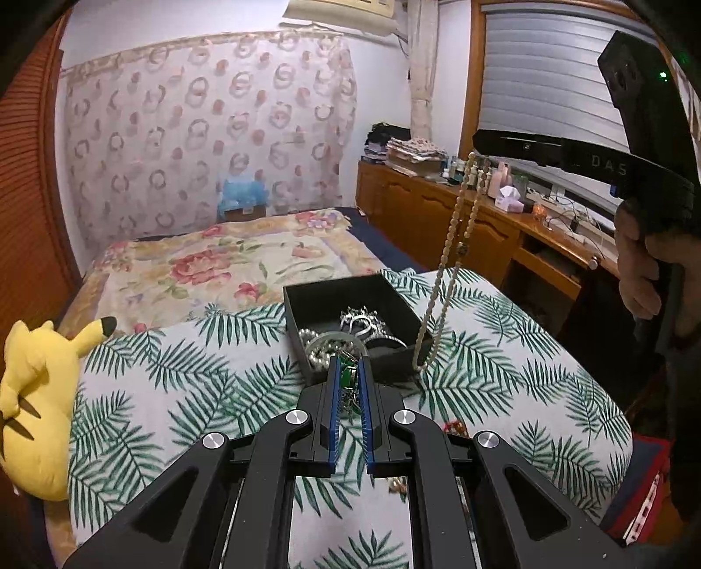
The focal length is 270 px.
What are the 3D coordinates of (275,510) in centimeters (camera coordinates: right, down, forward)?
(-1.7, 4.8, 4.5)

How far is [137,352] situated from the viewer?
0.261m

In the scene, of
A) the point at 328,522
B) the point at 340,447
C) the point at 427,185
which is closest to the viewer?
the point at 328,522

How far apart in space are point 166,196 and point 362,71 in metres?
1.796

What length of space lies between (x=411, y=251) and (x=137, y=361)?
1.760 meters

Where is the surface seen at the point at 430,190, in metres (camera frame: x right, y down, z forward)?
(0.493, -0.665, 1.518)

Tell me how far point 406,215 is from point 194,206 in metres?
1.544

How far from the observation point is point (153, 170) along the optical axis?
1.347 metres

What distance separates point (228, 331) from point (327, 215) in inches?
48.89

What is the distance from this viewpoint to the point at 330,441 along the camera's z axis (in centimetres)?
7.2

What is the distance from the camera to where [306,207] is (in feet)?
6.837

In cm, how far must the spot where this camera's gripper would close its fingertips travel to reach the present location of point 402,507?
15.3

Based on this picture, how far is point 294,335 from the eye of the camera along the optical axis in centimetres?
27.6

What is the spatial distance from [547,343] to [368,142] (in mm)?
2163

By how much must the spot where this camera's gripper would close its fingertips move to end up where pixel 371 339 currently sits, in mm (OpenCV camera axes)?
(25, 14, 182)

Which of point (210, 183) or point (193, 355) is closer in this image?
point (193, 355)

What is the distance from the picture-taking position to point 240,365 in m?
0.278

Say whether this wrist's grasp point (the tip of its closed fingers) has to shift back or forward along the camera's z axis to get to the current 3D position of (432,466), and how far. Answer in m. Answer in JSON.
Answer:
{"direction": "back", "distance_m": 0.073}

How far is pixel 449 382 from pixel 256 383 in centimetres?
21.4

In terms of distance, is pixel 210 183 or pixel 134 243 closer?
pixel 134 243

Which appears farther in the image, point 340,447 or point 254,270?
point 254,270

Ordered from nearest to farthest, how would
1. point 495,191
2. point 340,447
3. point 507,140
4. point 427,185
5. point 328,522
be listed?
point 507,140 < point 328,522 < point 340,447 < point 495,191 < point 427,185

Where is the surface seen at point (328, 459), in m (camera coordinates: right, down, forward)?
(-0.006, 0.046, 0.067)

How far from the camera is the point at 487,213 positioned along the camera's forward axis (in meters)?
1.212

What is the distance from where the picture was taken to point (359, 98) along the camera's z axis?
5.741 ft

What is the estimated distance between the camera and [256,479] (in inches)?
2.08

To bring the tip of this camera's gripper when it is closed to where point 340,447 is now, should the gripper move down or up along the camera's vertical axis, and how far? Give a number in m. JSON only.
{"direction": "down", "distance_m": 0.100}
